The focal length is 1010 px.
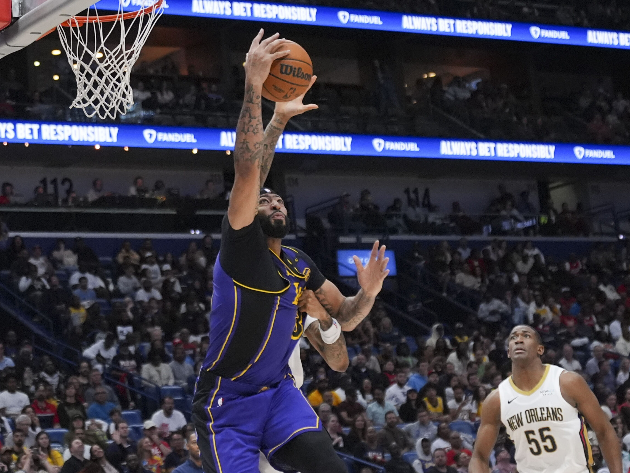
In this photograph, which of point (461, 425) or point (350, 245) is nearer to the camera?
point (461, 425)

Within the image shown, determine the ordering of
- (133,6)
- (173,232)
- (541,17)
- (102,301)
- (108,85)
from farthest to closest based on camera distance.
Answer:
(541,17)
(173,232)
(102,301)
(133,6)
(108,85)

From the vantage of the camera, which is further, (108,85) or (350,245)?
(350,245)

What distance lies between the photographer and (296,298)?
4652mm

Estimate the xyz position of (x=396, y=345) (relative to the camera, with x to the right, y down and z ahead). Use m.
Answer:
(1.29, 1.71, 15.89)

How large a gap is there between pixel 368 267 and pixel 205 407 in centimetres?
106

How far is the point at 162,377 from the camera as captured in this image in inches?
499

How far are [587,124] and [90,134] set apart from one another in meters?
11.6

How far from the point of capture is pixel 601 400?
14.1 m

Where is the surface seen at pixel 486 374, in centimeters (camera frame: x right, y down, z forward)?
(238, 192, 1405)

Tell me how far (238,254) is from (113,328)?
9.62m

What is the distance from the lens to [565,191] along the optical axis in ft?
84.1

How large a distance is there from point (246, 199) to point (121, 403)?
8622 millimetres

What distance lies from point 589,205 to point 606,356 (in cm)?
959

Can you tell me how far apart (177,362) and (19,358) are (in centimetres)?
195

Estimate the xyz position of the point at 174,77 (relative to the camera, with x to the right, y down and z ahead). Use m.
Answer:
(-2.86, -3.23, 20.54)

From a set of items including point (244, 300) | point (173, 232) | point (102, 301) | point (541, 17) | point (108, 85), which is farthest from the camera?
point (541, 17)

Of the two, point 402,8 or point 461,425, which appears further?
point 402,8

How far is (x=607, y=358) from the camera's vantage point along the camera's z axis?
16.0 meters

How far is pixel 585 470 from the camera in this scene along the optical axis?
578 centimetres

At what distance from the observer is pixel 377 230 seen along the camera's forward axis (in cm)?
1993

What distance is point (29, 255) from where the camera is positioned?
50.0 feet

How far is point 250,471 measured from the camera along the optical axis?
4377 mm
